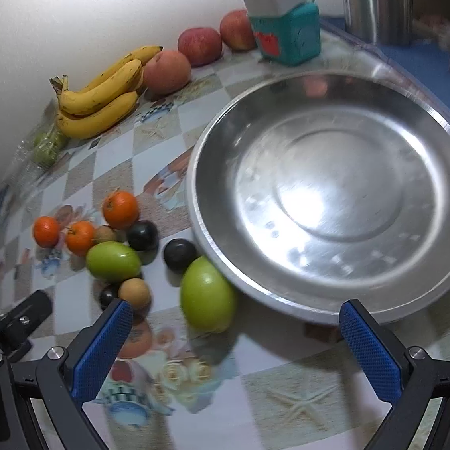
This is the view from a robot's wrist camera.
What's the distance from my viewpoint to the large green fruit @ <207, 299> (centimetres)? 13.9 centimetres
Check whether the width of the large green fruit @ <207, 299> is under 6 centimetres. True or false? true
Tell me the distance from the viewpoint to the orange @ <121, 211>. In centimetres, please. 20.4 centimetres
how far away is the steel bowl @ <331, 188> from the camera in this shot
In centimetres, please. 18.3 centimetres
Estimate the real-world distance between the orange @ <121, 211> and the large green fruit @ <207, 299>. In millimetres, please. 123 millimetres
